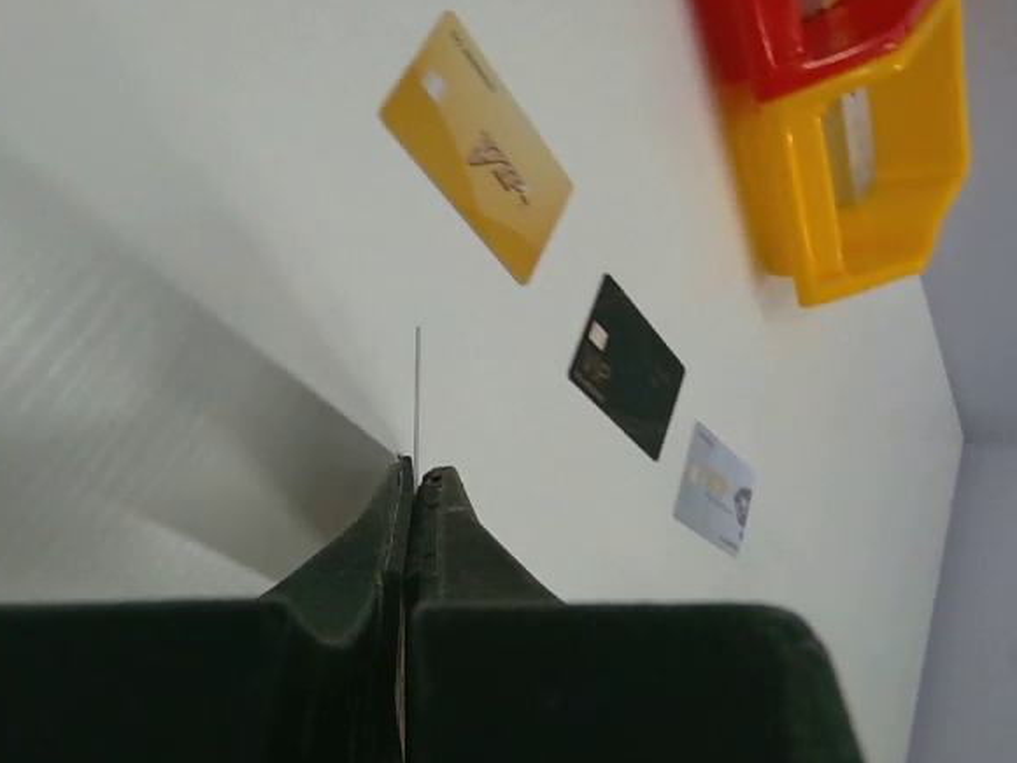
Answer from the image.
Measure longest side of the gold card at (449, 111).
83mm

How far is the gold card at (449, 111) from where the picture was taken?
236mm

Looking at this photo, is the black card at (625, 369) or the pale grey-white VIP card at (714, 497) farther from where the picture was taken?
the pale grey-white VIP card

